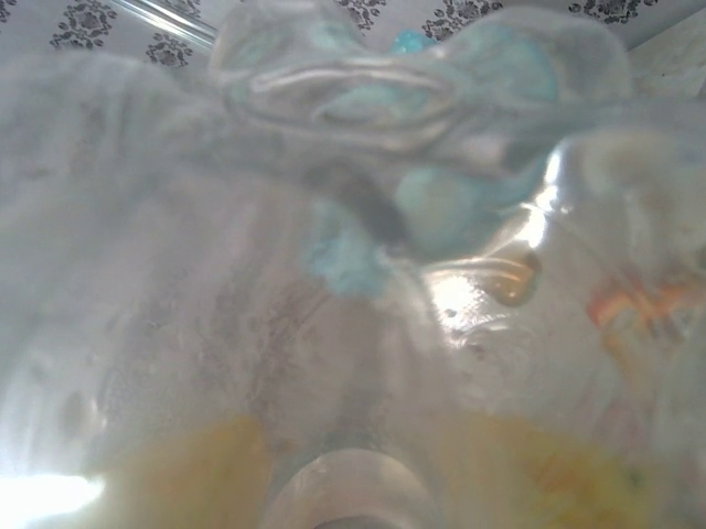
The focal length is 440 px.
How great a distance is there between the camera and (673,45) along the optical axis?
1.673ft

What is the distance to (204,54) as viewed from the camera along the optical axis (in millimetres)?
793

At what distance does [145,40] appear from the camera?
0.76 metres

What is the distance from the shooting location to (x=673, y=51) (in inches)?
19.98

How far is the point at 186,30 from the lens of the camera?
0.78 metres

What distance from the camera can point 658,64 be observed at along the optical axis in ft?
1.71

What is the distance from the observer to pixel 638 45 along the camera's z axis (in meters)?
0.56

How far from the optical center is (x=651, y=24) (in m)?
0.54
